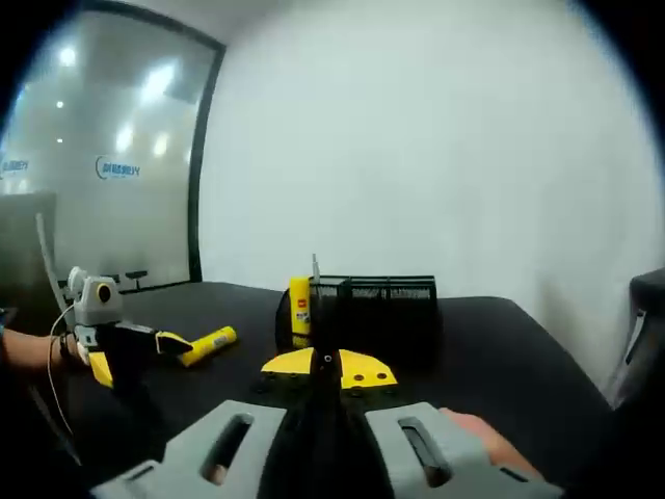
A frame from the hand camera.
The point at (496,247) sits 44.8 centimeters from the camera.
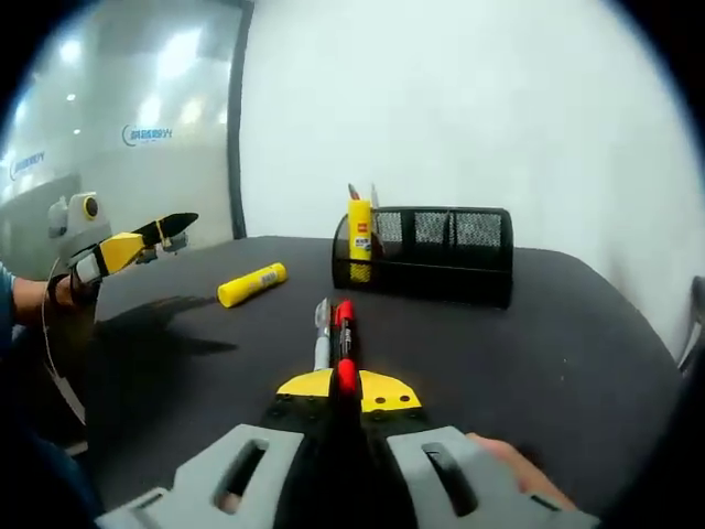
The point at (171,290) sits 33.3 centimeters from the camera.
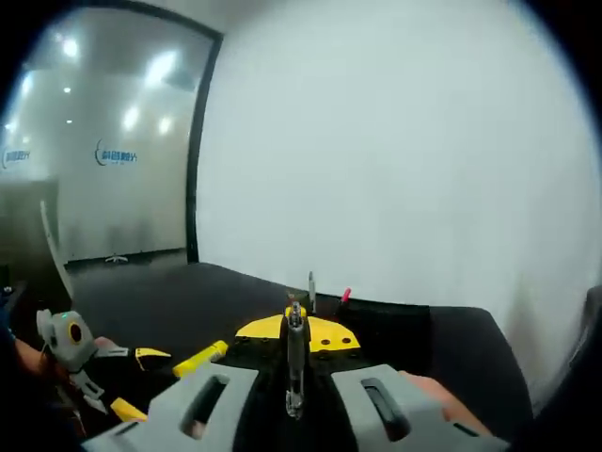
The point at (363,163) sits 51.4 centimeters from the camera.
